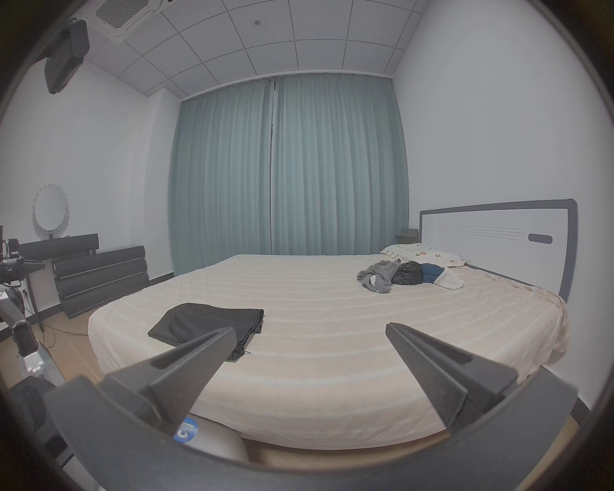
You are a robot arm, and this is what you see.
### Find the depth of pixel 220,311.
About 49 centimetres

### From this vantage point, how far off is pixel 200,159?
About 190 centimetres

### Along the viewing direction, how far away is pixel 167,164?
About 185 centimetres

